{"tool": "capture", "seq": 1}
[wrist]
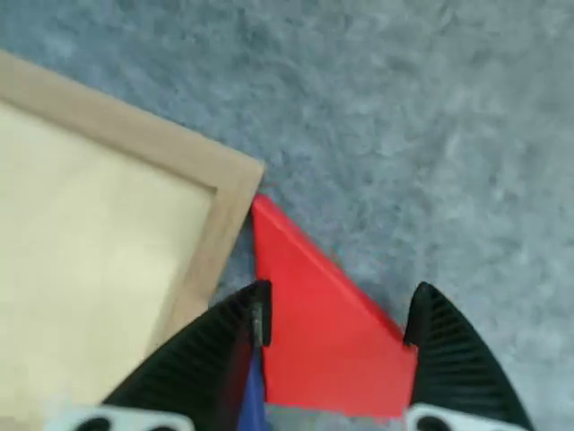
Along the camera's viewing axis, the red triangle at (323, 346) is 11.9 cm out.
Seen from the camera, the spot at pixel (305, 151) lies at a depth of 12.0 cm.
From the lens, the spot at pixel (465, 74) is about 11.6 cm away.
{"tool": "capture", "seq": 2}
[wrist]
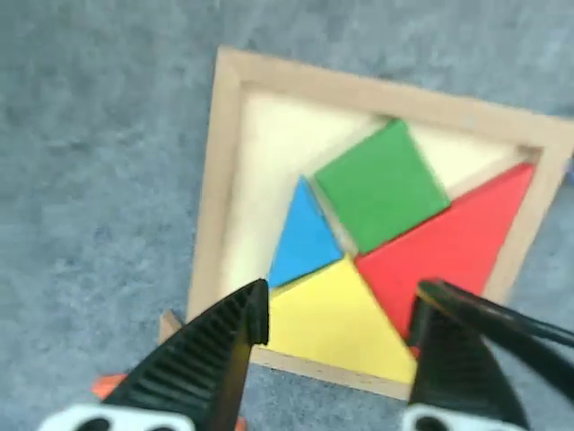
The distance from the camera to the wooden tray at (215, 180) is 14.6 cm.
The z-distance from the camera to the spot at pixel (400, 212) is 13.8 cm.
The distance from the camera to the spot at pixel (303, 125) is 13.7 cm.
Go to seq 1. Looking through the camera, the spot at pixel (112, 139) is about 11.3 cm away.
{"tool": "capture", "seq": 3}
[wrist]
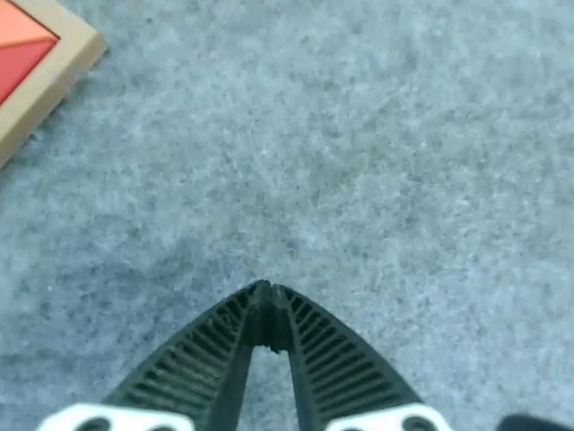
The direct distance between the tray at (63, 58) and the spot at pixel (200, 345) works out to 11.6 cm.
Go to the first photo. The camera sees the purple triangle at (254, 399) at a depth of 12.4 cm.
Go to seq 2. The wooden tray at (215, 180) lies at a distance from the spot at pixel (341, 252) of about 5.3 cm.
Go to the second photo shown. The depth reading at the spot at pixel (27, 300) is 18.5 cm.
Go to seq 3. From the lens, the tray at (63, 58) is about 14.4 cm away.
